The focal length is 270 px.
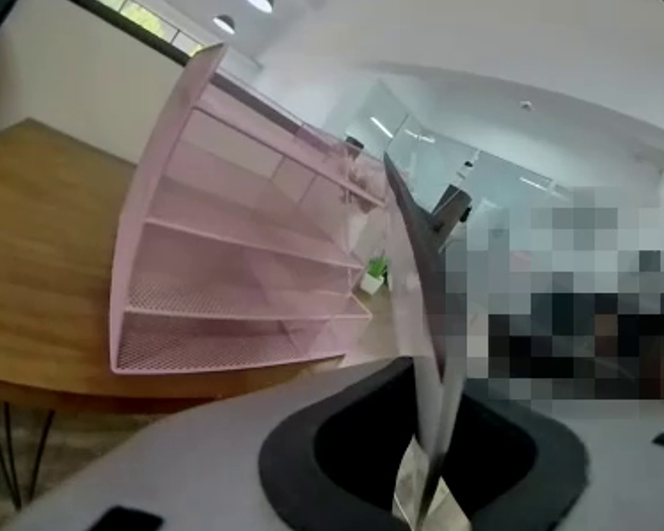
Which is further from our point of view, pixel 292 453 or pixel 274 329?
pixel 274 329

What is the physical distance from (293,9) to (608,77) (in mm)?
5460

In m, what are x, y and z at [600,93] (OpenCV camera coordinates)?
(1.496, -0.987, 0.825)

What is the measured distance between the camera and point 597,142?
1900mm

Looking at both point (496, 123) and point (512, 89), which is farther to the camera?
point (496, 123)

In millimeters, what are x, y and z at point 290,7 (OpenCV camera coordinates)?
(-1153, -4730, 3871)

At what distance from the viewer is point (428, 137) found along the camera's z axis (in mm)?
3747

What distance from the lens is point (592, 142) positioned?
1950 millimetres

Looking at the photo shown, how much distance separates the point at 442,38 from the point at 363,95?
142.7cm

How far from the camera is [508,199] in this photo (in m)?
2.79

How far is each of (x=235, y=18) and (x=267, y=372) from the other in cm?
650.0

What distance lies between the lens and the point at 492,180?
9.665 ft

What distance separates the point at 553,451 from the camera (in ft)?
0.14

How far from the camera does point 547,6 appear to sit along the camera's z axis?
1.03 metres

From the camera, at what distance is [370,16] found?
103.15 inches

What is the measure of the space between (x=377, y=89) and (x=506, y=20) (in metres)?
2.12

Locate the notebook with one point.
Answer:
(421, 306)

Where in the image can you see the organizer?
(228, 253)

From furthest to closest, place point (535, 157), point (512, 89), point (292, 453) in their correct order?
point (535, 157) → point (512, 89) → point (292, 453)
